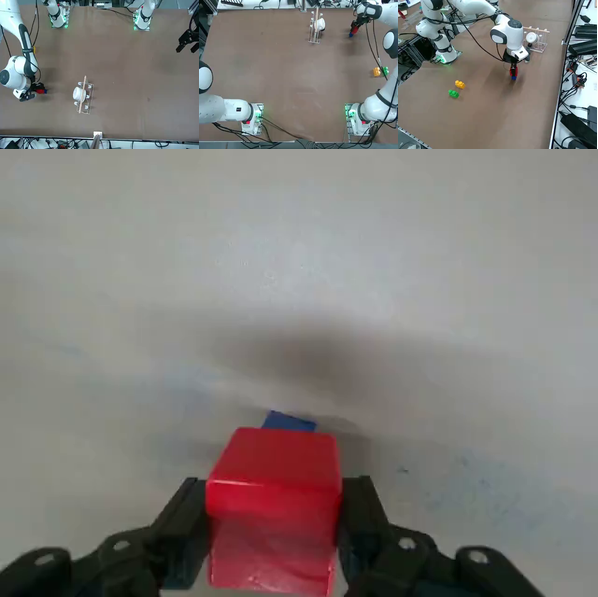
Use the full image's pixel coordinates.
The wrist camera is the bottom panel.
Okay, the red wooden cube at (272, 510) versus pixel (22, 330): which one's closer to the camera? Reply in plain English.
Between the red wooden cube at (272, 510) and pixel (22, 330), the one that comes first in depth is the red wooden cube at (272, 510).
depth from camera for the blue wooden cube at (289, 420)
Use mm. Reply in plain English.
Relative to the camera, the blue wooden cube at (289, 420) sits at a depth of 224 millimeters.
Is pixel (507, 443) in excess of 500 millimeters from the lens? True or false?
False.
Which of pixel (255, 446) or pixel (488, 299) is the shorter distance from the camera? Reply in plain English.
Out of pixel (255, 446) and pixel (488, 299), closest to the camera is pixel (255, 446).
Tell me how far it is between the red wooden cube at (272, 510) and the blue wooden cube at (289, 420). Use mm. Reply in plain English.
The straight-line distance between the red wooden cube at (272, 510) and the blue wooden cube at (289, 420) is 107 millimeters.
